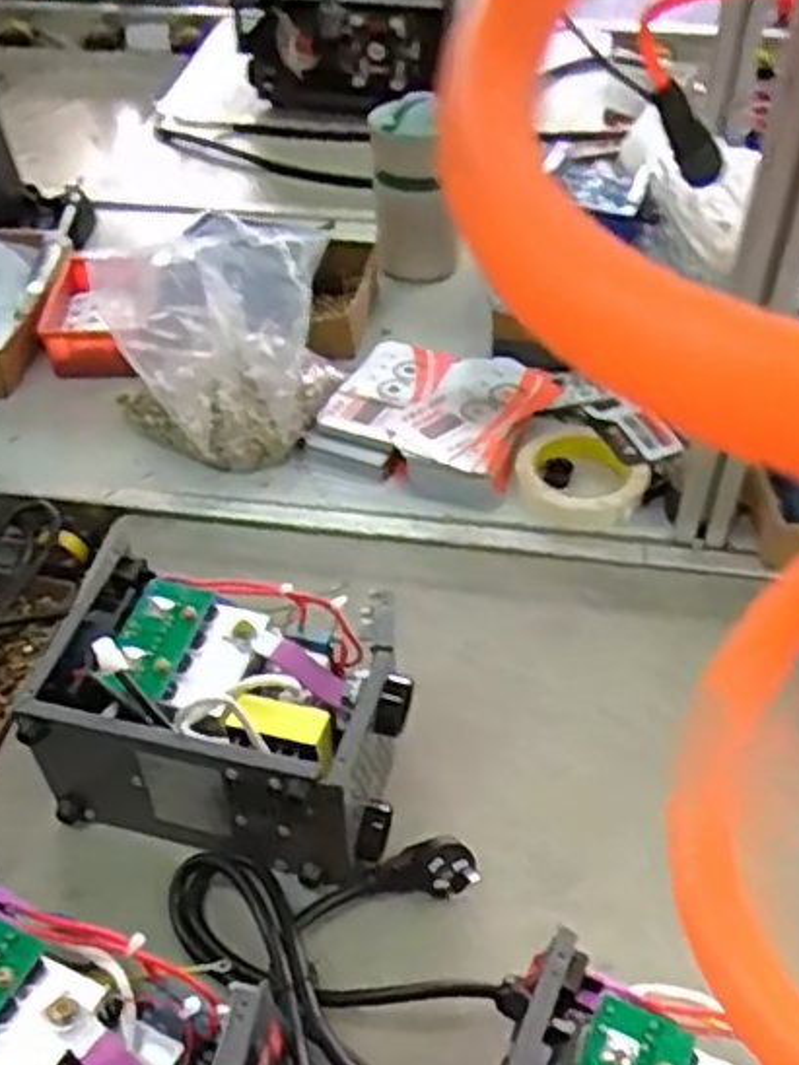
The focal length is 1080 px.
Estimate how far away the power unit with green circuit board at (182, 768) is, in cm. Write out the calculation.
Edge pixels: (28, 680), (393, 764)
Actual size ≈ 24.3 cm
Size in pixels = √((393 - 28)² + (764 - 680)²) = 375 px
Distance = focal length · actual size / size in pixels = 1080 · 24.3 / 375 = 70.0 cm
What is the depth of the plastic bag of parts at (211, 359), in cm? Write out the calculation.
Edge pixels: (221, 214), (221, 470)
Actual size ≈ 22.0 cm
Size in pixels = 470 - 214 = 256 px
Distance = focal length · actual size / size in pixels = 1080 · 22.0 / 256 = 92.8 cm
